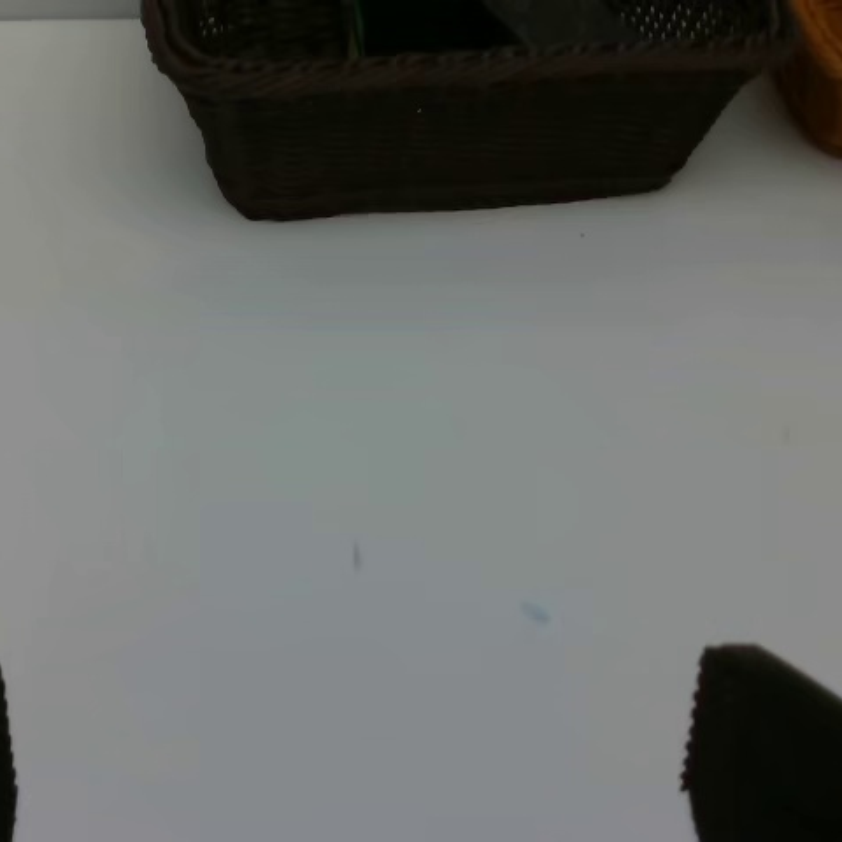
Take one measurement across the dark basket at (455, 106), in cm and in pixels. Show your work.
True span ≈ 25.0 cm
Edge pixels: (188, 110), (723, 110)
Span in pixels = 723 − 188 = 535 px
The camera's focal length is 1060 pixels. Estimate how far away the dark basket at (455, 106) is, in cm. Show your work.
Distance from the camera = focal length × true span / span in pixels = 1060 × 25.0 / 535 = 49.5 cm
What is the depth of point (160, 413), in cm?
46.7
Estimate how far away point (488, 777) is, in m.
0.382
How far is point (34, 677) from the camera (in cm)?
39.4
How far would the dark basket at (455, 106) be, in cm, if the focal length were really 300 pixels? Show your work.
Distance from the camera = focal length × true span / span in pixels = 300 × 25.0 / 535 = 14.0 cm
